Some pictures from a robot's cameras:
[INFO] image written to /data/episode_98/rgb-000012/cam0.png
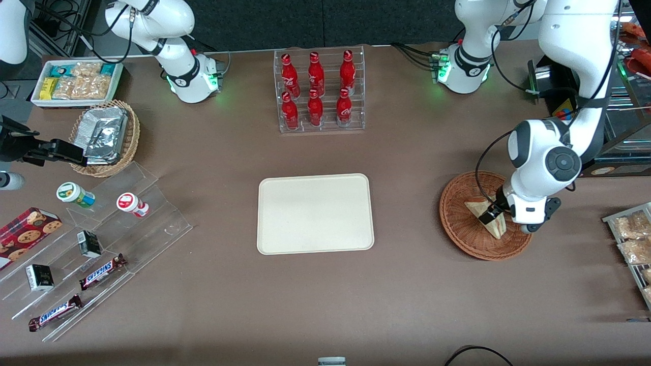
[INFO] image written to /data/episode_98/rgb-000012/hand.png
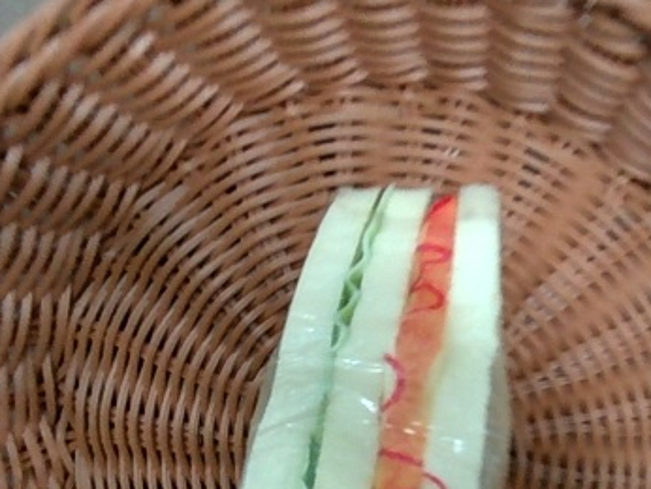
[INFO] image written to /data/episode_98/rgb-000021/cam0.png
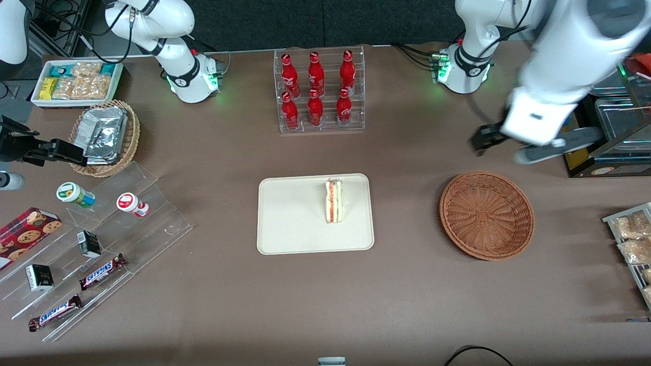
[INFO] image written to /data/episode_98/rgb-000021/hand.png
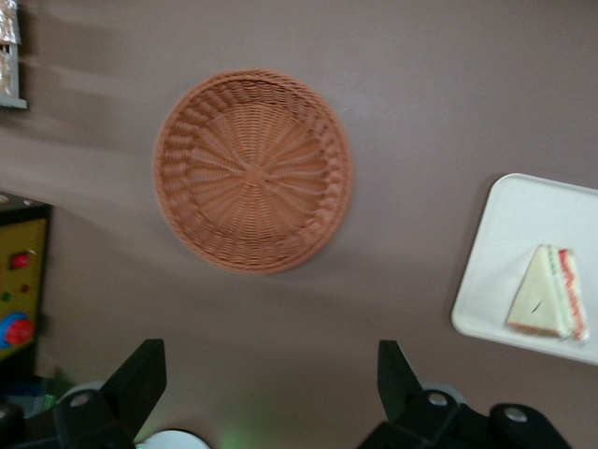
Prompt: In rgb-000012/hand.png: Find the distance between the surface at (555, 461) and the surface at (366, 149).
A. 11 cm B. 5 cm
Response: A

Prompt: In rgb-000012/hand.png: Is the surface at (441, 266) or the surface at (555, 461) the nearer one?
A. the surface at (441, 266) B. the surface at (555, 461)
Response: A

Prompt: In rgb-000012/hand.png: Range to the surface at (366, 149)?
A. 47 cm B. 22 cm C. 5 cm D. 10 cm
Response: B

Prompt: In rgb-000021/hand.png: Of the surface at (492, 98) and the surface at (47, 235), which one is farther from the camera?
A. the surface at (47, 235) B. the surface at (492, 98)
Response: A

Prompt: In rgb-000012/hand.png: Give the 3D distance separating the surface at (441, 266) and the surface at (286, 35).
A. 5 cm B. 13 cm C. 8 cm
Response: C

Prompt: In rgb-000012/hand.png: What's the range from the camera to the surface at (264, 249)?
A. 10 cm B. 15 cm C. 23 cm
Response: C

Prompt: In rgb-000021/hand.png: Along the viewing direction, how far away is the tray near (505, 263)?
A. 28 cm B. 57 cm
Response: B

